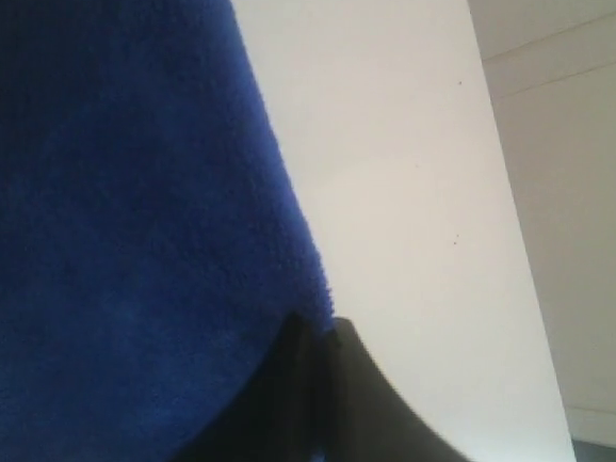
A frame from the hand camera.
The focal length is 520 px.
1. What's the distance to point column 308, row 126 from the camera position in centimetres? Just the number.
29.8
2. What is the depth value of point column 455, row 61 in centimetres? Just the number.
40.5
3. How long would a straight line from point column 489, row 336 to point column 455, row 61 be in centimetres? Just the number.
21.1
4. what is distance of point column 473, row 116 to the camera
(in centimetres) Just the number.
41.3
